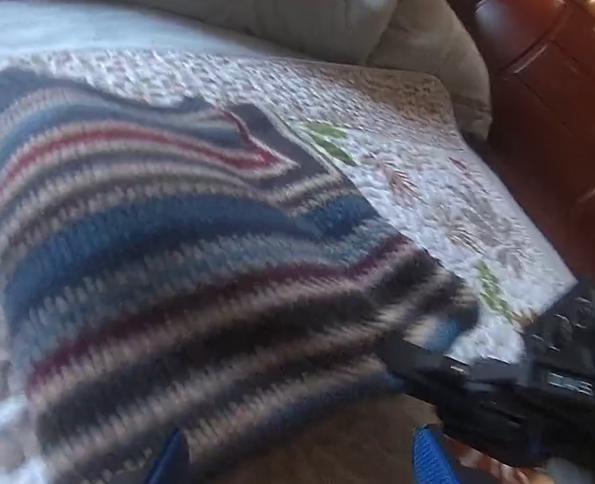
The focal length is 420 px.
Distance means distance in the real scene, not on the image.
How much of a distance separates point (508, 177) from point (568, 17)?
0.495m

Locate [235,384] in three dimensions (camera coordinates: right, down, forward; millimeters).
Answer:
(-25, 57, 162)

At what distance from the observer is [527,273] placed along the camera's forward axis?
0.590 metres

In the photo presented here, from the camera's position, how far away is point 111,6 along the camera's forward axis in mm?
513

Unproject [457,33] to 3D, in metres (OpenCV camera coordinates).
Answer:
(0.333, -0.467, 0.777)

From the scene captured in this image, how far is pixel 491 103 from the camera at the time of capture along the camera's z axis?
0.916m

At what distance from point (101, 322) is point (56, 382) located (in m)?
0.028

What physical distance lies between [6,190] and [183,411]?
12.8 cm

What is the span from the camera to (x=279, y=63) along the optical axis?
574 millimetres

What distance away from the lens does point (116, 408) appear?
130mm

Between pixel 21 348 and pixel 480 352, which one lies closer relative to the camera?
pixel 21 348

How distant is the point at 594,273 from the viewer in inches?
30.66

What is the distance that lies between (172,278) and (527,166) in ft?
3.111

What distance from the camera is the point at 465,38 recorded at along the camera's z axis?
80.1cm

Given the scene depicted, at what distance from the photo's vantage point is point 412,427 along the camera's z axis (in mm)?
265

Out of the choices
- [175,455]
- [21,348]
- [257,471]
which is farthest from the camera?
[257,471]

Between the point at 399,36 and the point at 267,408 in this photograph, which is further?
the point at 399,36

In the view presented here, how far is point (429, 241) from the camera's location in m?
0.460

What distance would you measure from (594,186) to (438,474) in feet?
3.156

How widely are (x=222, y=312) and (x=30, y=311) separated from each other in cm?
7.9

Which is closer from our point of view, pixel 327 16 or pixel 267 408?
pixel 267 408

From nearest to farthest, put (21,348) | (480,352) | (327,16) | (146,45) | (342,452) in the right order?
(21,348) → (342,452) → (480,352) → (146,45) → (327,16)

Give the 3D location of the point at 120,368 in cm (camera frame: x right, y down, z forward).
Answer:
(-6.5, 4.3, 13.6)
